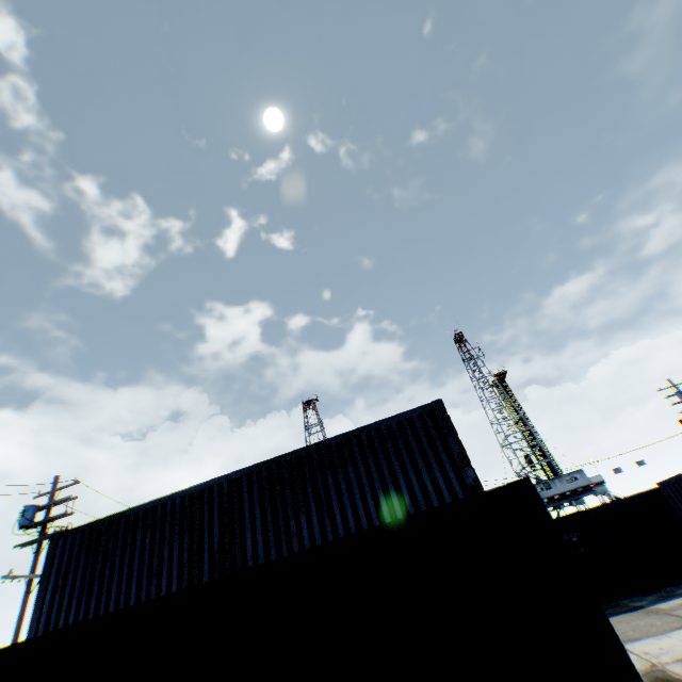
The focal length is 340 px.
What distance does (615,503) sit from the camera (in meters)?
14.6

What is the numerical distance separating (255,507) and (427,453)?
477 centimetres

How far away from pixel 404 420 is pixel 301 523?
146 inches

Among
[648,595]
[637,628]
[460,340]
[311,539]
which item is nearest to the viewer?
[311,539]

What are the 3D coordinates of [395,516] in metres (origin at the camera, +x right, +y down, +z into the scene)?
(1.30, 4.14, 8.06)

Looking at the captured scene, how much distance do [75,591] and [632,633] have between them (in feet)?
48.0

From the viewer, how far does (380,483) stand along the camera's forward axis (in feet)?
28.0

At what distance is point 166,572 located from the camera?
346 inches

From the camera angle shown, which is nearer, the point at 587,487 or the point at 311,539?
the point at 311,539

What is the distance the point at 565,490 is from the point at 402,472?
44.3 meters

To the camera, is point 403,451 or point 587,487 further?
point 587,487

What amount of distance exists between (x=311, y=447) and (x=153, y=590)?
17.2ft

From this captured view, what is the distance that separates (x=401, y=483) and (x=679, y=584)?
12.5 metres

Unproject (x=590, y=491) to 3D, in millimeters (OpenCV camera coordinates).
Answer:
(30526, 18420, 41656)

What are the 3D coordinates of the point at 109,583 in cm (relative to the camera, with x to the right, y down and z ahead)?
(-616, 644, 906)

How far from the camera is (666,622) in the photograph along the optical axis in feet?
28.7

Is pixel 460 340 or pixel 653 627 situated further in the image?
pixel 460 340

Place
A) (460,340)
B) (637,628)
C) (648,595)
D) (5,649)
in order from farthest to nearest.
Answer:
(460,340) > (648,595) > (637,628) > (5,649)

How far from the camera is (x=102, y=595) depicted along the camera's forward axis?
29.3 feet

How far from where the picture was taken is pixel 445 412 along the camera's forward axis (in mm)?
8969

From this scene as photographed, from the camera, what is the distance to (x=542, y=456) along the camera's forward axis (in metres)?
48.5

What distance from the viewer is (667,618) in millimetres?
9039

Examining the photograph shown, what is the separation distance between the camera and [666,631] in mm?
8164
